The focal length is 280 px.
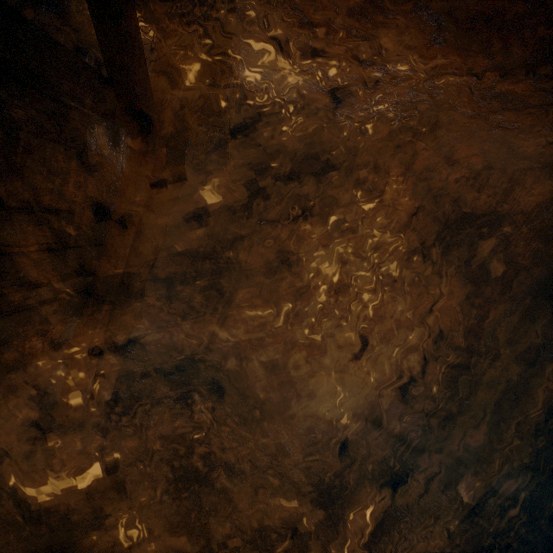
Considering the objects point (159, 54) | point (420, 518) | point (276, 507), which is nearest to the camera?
point (159, 54)

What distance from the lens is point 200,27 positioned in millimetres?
2135

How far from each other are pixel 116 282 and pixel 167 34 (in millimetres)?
2083

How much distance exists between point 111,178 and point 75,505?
2942 millimetres

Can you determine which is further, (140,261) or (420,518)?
(420,518)

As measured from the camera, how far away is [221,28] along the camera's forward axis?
2.35 m

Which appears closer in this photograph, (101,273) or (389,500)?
(101,273)

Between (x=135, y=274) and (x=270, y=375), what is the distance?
259 centimetres

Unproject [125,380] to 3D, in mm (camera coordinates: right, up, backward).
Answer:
(-2168, -1497, -3977)

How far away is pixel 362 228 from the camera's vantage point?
4043mm

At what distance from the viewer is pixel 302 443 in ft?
13.6

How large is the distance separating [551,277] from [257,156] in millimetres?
4640

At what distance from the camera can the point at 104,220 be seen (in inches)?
108

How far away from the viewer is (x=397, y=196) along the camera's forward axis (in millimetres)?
3746

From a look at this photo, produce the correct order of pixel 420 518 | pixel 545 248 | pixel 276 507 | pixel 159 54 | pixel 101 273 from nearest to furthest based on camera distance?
pixel 159 54 < pixel 101 273 < pixel 276 507 < pixel 545 248 < pixel 420 518

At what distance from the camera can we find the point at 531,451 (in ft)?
15.8

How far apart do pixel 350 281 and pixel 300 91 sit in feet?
9.17

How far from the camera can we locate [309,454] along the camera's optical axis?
4.05m

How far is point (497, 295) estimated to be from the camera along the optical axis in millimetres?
3936

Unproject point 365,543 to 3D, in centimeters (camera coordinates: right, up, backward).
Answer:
(103, -307, -319)

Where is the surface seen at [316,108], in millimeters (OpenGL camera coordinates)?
(582, 2436, -4008)

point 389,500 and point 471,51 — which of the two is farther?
point 389,500

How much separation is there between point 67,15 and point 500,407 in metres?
7.49
